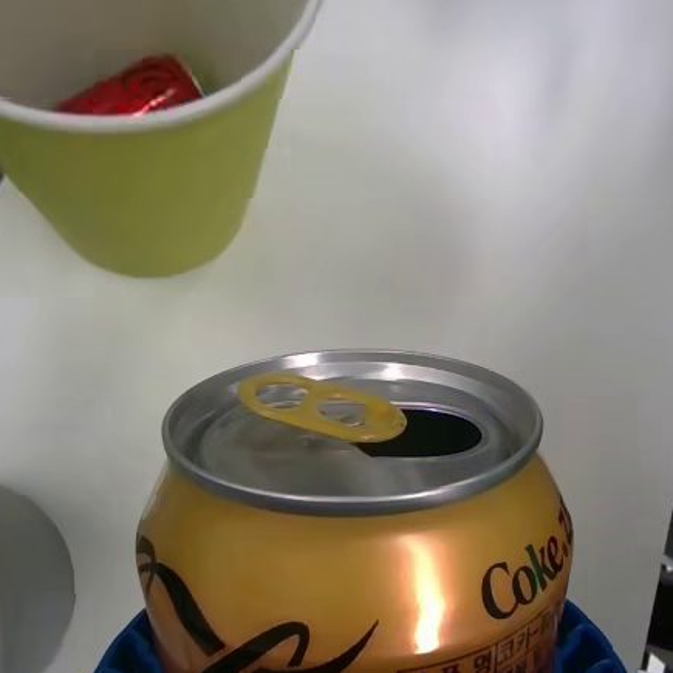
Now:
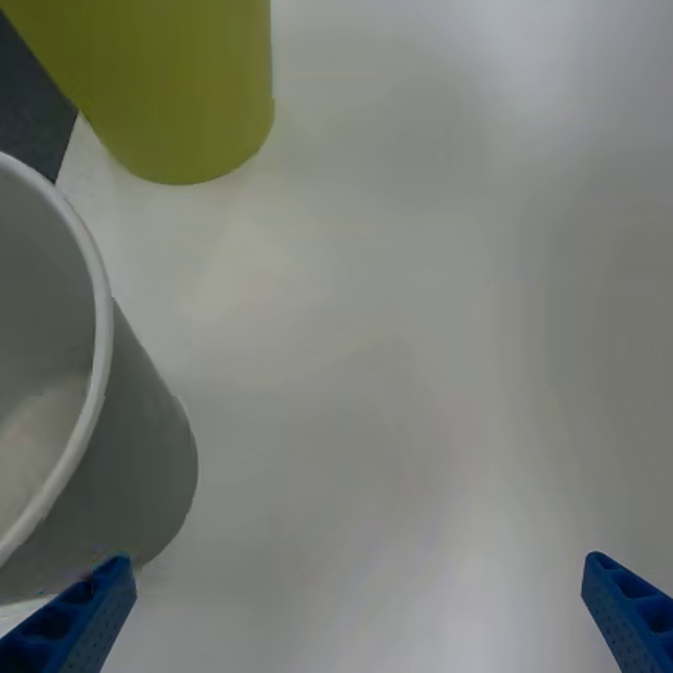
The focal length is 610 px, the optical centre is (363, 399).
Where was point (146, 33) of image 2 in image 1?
[117, 193]
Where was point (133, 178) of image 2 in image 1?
[70, 248]
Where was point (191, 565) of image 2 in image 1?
out of view
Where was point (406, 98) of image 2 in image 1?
[386, 235]
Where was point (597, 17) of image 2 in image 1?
[591, 200]
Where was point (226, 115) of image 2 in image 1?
[191, 239]
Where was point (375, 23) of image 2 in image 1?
[376, 137]
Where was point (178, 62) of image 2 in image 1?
[148, 211]
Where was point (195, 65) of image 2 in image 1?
[167, 213]
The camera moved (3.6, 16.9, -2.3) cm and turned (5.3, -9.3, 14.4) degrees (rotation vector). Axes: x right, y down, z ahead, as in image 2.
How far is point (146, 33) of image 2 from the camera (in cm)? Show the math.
In image 1: (117, 193)
Lens distortion: small
Without the rotation = (117, 193) rotated by (-5.3, 9.3, -14.4) degrees = (196, 313)
Parallax in y = 313 - 33 = 280 px
Pixels from centre = 313 - 399 = -86 px
Depth = (focal length · move down - pixels from centre · move ahead) / parallax = (610 · 16.9 - (-86) · (-2.3)) / 280 = (10309 - 197.8) / 280 = 10111.2 / 280 = 36.1 cm
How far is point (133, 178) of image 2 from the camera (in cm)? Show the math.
In image 1: (70, 248)
Lens distortion: small
Without the rotation = (70, 248) rotated by (-5.3, 9.3, -14.4) degrees = (167, 373)
Parallax in y = 373 - 178 = 195 px
Pixels from centre = 373 - 399 = -26 px
Depth = (focal length · move down - pixels from centre · move ahead) / parallax = (610 · 16.9 - (-26) · (-2.3)) / 195 = (10309 - 59.8) / 195 = 10249.2 / 195 = 52.6 cm
